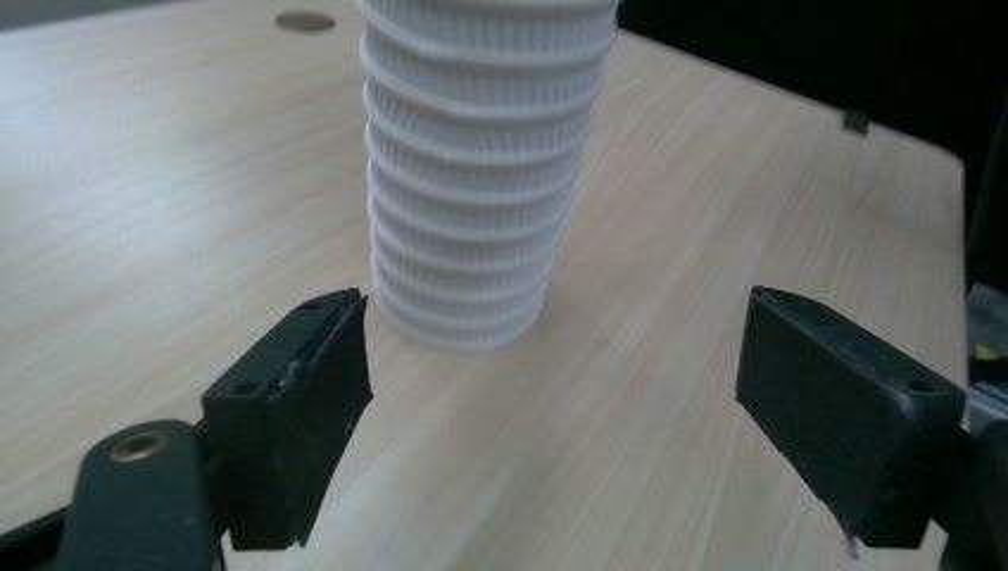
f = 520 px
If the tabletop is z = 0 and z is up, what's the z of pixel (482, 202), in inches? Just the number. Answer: 3.1
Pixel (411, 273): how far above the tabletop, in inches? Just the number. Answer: 1.5
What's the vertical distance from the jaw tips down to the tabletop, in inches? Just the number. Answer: 3.6
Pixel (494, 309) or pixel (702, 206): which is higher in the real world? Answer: pixel (494, 309)
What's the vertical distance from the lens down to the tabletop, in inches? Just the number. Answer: 6.9
